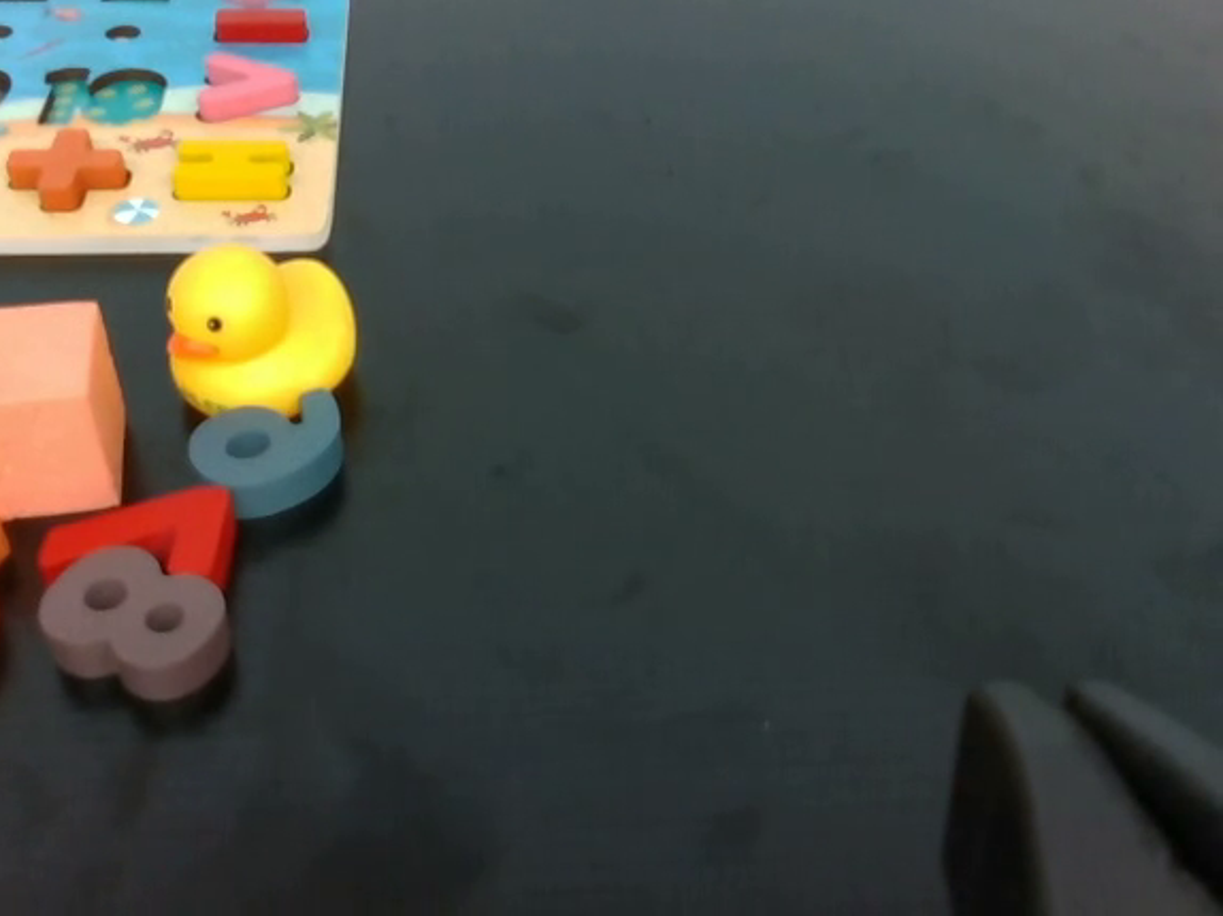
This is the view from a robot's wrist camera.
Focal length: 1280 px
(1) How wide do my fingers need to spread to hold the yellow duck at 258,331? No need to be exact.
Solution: 5 centimetres
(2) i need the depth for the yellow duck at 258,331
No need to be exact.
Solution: 31 centimetres
